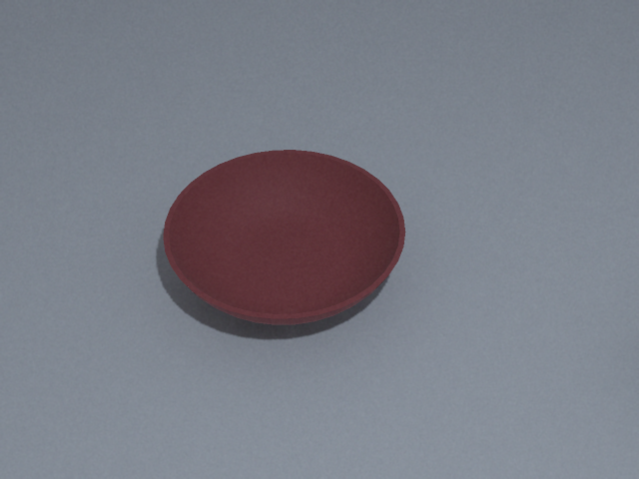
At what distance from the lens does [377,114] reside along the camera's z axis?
64.8cm

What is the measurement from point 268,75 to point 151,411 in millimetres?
281

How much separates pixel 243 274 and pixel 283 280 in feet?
0.073

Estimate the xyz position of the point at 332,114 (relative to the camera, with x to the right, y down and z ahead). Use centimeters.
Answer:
(0.9, -8.2, 64.8)

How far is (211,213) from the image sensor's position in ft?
1.831

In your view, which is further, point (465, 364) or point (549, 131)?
point (549, 131)

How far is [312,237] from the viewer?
1.843ft

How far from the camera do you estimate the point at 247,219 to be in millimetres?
568

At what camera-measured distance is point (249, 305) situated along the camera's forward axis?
52.3cm

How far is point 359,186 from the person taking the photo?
1.837ft

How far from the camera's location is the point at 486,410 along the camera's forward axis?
0.482m

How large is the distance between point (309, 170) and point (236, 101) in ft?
0.367

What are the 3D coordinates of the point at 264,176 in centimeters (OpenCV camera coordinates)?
(-3.2, -3.6, 57.2)

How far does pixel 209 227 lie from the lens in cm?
55.5

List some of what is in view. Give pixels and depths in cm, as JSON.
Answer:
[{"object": "bowl", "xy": [284, 236], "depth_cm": 56.2}]

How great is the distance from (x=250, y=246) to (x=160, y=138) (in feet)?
0.390

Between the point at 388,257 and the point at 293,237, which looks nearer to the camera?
the point at 388,257

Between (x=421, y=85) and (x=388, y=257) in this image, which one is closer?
(x=388, y=257)
